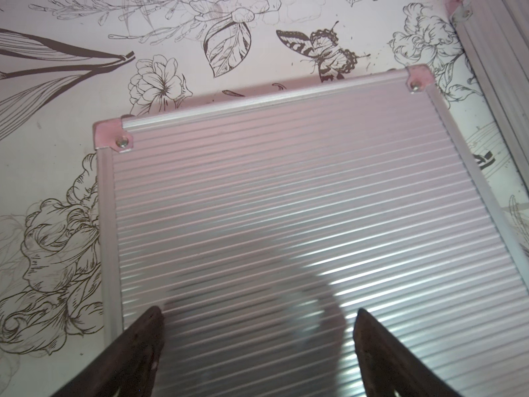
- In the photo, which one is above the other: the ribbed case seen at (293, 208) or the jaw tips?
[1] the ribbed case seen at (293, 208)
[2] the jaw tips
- [1] the ribbed case seen at (293, 208)
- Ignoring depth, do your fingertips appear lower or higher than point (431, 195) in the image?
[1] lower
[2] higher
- [1] lower
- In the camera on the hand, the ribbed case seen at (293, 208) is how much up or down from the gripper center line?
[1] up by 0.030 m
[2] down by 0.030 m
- [1] up by 0.030 m
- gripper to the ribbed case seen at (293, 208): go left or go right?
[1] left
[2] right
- [2] right
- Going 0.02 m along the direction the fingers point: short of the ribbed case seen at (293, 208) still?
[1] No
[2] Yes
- [2] Yes
